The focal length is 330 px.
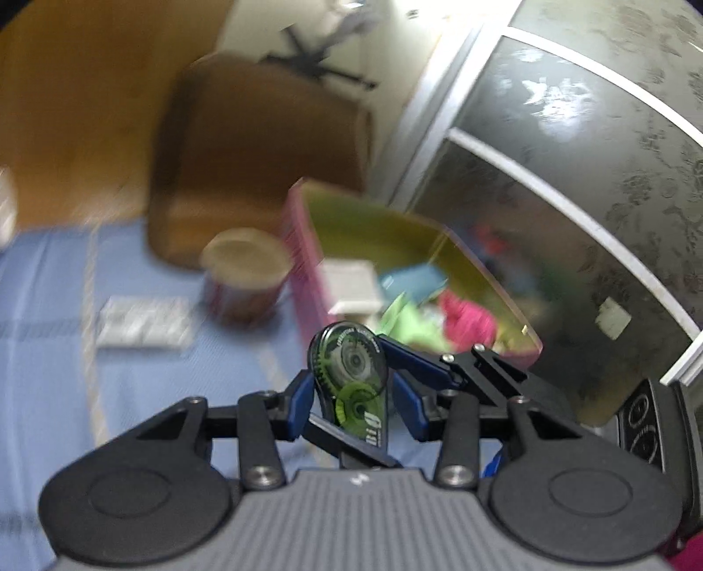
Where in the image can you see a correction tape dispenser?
[351,373]

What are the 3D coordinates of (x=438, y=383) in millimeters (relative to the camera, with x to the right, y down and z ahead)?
(51, 53, 206)

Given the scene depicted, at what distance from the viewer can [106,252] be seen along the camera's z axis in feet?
0.943

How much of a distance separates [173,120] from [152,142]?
4.6 centimetres

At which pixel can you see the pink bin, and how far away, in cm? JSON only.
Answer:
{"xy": [307, 263], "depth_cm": 31.4}

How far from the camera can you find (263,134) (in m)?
0.420

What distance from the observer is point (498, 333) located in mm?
460

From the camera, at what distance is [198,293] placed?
307 mm

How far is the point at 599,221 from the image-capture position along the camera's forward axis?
0.435 metres

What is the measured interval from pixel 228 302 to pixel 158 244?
0.146m

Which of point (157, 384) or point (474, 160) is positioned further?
point (474, 160)

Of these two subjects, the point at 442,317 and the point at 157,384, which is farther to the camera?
the point at 442,317

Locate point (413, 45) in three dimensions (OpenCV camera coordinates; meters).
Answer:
(0.106, -0.503, 0.492)

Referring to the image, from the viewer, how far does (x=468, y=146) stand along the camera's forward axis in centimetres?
58.2

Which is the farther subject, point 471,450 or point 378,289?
point 378,289

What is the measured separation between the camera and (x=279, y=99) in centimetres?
40.3

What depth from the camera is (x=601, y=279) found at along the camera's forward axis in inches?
17.69

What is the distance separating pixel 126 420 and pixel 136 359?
57 mm

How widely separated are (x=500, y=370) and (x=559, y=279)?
41.7 cm
